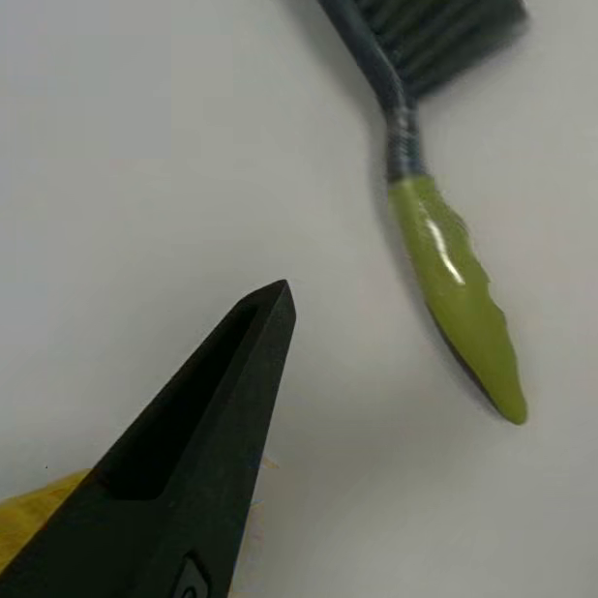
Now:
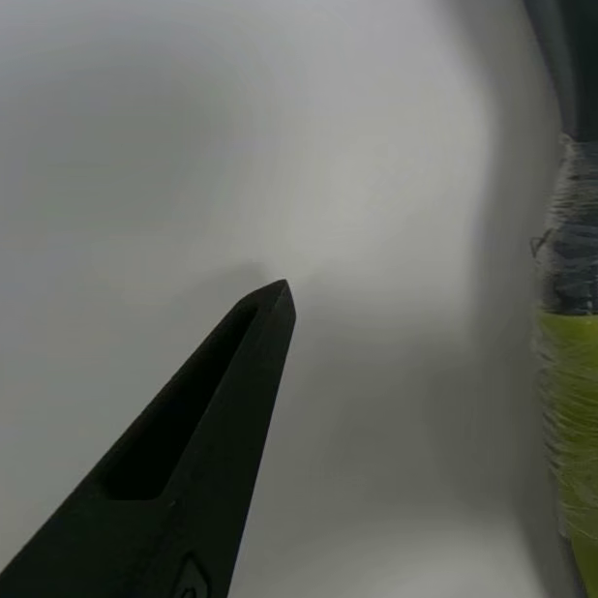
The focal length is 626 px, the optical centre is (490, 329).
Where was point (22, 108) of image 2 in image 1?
[154, 158]
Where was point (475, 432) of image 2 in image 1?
[385, 270]
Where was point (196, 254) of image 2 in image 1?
[237, 208]
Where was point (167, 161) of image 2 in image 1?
[219, 166]
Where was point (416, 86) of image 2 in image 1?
[324, 104]
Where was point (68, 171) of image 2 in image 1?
[176, 182]
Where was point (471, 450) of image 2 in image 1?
[385, 280]
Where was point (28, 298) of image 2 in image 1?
[164, 247]
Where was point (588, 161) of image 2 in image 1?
[385, 108]
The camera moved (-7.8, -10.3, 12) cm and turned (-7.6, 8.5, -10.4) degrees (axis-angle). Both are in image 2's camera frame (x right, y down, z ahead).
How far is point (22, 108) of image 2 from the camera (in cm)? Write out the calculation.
Same point in image 1: (154, 158)
Lens distortion: too large to triangulate
Depth by eye ≈ 14.1 cm
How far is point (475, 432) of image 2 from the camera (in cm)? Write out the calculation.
Same point in image 1: (385, 270)
Lens distortion: small
Without the rotation = (385, 270) rotated by (7.6, -8.5, 10.4) degrees = (304, 153)
Disparity in y = 153 - 432 = -279 px
Pixels from centre = 153 - 329 = -176 px
Depth = (focal length · move down - pixels from centre · move ahead) / disparity = (626 · (-10.3) - (-176) · 12) / (-279) = (-6447.8 - (-2112)) / (-279) = -4335.8 / (-279) = 15.5 cm
